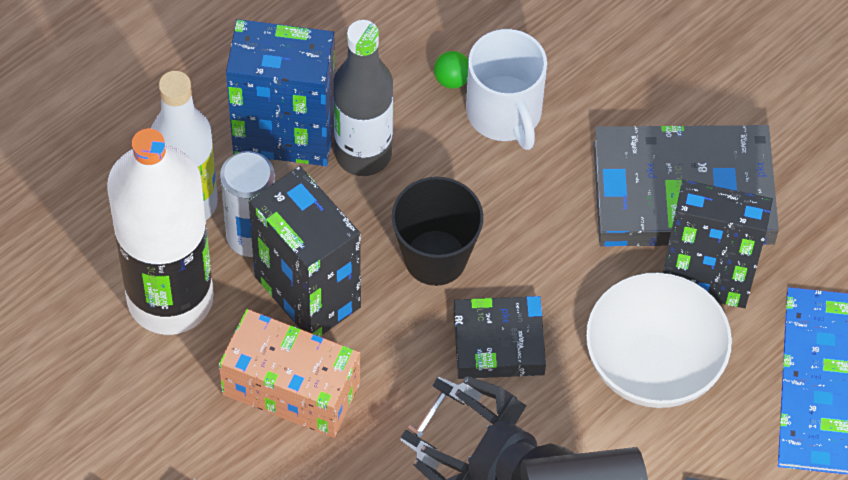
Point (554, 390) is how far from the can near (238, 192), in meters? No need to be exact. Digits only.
0.4
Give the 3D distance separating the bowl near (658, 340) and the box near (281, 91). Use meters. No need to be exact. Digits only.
0.5
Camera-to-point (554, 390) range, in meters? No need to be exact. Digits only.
2.7
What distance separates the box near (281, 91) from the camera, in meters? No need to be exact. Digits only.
2.7
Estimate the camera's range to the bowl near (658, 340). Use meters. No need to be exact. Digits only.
2.8
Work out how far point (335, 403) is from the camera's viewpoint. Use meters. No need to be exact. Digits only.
2.6
